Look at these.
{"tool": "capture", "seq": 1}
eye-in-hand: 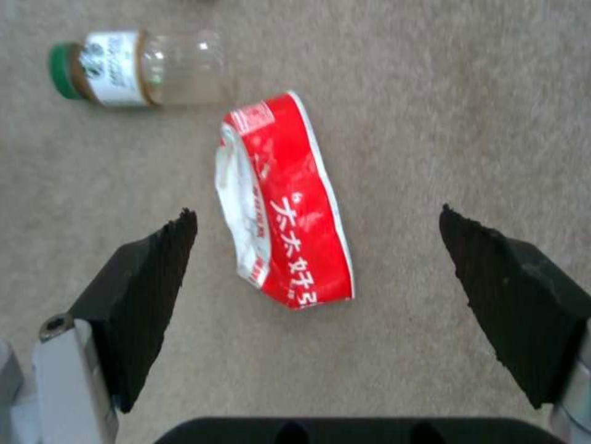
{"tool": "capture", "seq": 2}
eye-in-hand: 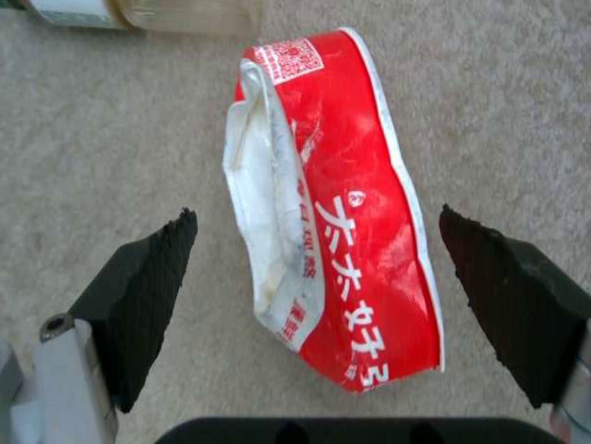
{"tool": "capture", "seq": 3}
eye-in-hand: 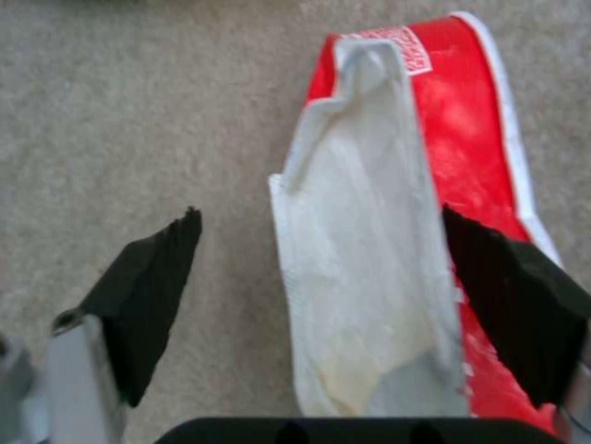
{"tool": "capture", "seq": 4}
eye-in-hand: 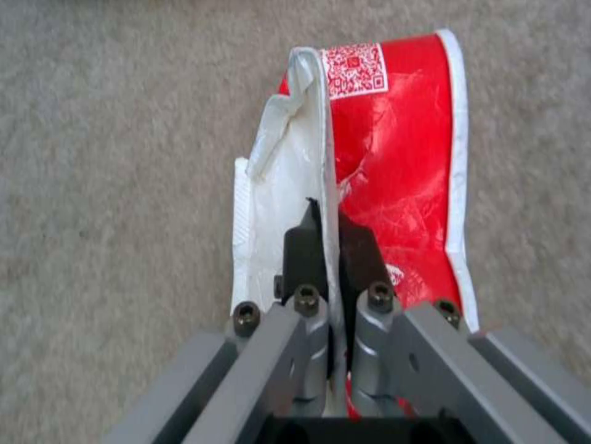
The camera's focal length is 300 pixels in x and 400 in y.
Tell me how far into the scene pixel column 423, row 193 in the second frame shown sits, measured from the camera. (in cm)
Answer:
19.3 cm
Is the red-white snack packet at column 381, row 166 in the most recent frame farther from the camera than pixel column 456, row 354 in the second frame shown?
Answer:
No
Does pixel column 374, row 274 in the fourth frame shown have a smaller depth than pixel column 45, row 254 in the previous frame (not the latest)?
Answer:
Yes
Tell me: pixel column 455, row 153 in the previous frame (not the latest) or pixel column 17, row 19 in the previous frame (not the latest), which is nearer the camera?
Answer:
Pixel column 455, row 153 in the previous frame (not the latest)
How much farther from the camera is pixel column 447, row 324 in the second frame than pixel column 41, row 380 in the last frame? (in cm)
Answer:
5.3 cm
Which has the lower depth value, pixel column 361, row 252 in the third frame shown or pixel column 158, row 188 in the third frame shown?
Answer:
Pixel column 361, row 252 in the third frame shown
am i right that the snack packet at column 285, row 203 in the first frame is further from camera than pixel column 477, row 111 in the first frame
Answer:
No
